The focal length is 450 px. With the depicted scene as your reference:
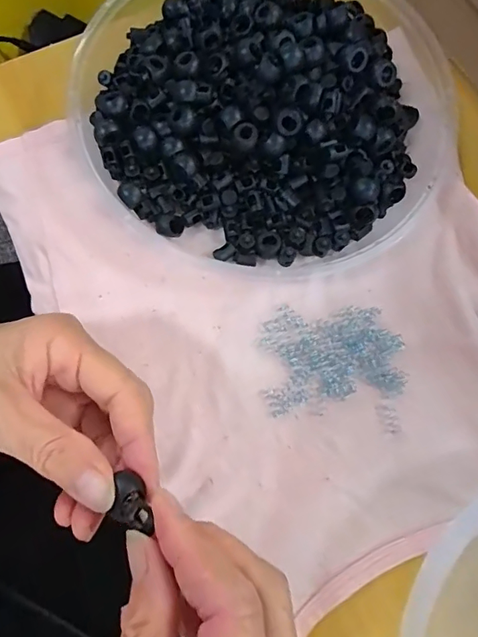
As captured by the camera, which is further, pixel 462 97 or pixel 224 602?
pixel 462 97

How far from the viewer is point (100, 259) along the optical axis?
275mm

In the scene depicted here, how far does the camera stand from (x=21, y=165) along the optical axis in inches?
10.98

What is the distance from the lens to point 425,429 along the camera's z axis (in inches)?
10.82

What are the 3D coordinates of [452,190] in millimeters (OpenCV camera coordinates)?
(136, -82, 290)

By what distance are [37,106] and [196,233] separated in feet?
0.580

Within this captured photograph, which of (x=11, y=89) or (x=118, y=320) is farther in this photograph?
(x=11, y=89)

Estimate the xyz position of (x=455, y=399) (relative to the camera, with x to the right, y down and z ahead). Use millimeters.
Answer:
(126, 46, 280)

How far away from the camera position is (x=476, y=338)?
288 mm

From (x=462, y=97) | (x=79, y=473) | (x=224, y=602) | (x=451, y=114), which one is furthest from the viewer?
(x=462, y=97)

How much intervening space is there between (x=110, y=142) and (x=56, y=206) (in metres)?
0.054

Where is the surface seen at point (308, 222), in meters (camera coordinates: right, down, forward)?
(0.043, -0.061, 0.282)

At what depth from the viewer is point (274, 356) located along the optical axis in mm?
275

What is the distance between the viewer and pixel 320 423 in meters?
0.270

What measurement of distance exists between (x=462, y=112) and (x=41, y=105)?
31.3 cm

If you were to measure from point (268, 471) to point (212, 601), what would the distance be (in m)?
0.115

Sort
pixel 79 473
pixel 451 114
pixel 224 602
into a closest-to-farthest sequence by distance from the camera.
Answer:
pixel 224 602 < pixel 79 473 < pixel 451 114

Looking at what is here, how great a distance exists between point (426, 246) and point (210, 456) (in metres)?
0.187

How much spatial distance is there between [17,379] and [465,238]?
0.892 feet

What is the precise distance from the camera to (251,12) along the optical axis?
0.885 feet

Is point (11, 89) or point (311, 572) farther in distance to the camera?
point (11, 89)

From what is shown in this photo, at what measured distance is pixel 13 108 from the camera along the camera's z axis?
1.064 ft

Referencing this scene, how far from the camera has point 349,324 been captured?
0.281 metres
